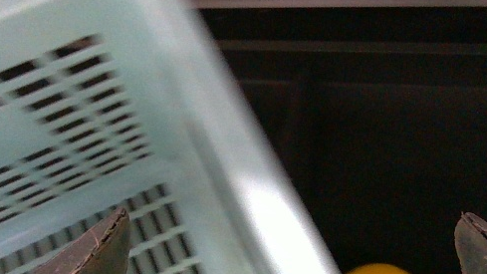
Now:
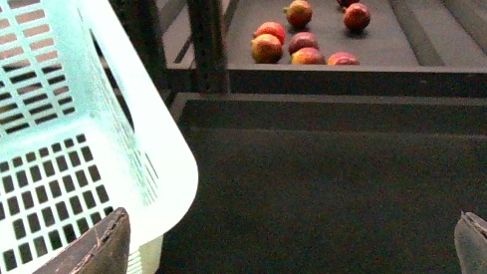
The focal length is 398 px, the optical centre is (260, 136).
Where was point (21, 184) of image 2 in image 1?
hidden
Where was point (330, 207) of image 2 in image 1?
[448, 194]
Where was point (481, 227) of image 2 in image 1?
on the gripper
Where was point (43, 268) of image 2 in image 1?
on the gripper
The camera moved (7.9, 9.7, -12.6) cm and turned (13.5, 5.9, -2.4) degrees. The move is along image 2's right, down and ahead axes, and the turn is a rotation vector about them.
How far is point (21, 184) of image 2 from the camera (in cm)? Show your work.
Match in image 1: hidden, so can't triangulate
Depth by eye ≈ 41.5 cm
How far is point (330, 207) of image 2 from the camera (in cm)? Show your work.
Match in image 1: (448, 194)
Lens distortion: small
Corrected for the turn = (448, 194) rotated by (-13.5, -5.9, 2.4) degrees = (406, 298)
Disparity in y = 298 − 207 = 91 px
Pixels from centre = 298 − 136 = 162 px
Depth = (focal length × move down − pixels from centre × move ahead) / disparity = (398 × 9.7 − 162 × (-12.6)) / 91 = (3860.6 − (-2041.2)) / 91 = 5901.8 / 91 = 64.9 cm
